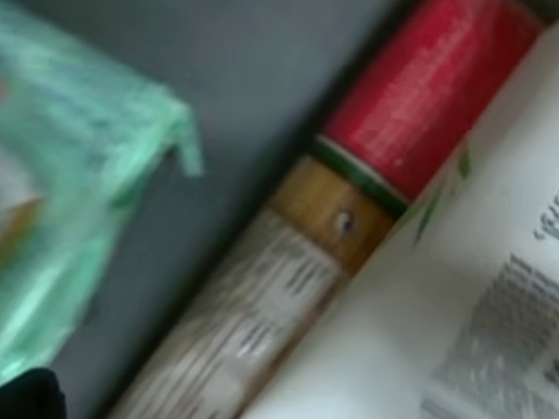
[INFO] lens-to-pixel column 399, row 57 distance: 15.0 cm
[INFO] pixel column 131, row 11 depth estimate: 16.4 cm
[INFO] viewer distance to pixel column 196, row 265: 17.4 cm
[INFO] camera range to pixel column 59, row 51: 14.1 cm
